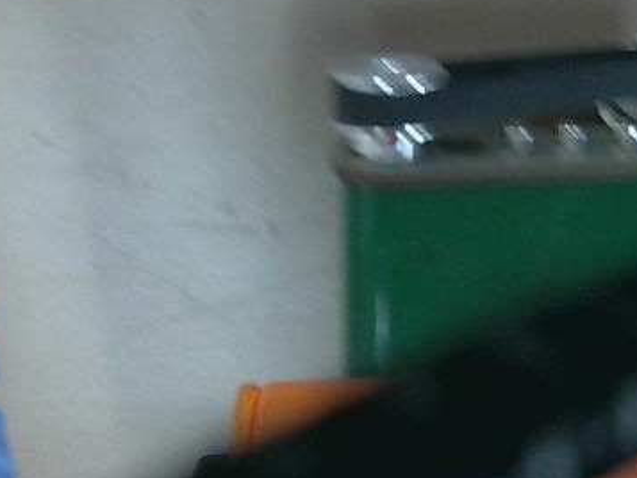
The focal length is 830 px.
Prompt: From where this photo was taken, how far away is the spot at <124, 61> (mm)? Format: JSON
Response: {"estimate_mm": 260}

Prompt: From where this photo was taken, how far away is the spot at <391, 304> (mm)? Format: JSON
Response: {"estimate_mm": 214}

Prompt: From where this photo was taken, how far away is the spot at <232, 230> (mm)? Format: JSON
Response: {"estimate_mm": 284}

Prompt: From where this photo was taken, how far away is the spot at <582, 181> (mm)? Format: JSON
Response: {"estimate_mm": 200}

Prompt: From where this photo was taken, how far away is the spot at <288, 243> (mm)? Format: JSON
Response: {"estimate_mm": 286}

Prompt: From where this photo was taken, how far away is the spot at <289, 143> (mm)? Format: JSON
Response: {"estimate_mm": 270}

